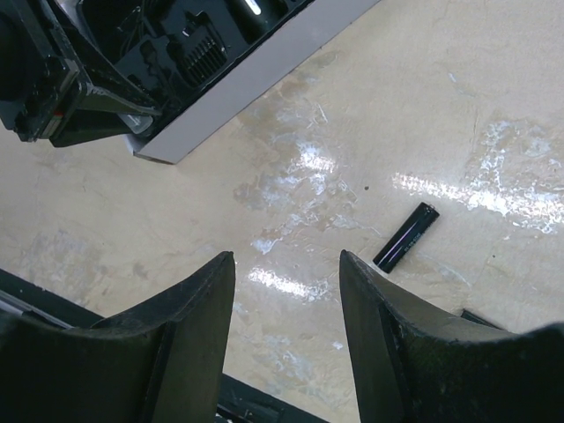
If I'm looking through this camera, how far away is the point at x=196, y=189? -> I'd estimate 14.9 inches.
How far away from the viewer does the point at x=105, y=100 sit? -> 9.9 inches from the camera.
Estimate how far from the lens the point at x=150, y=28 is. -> It's roughly 14.4 inches from the lens.
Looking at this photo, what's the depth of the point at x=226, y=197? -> The camera is 14.3 inches from the point at x=226, y=197.
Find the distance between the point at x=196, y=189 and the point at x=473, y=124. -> Approximately 10.8 inches.
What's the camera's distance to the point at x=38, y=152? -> The point at x=38, y=152 sits about 18.6 inches away.
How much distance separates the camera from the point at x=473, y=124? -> 11.2 inches, roughly.
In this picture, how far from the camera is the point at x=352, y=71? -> I'd say 12.7 inches.
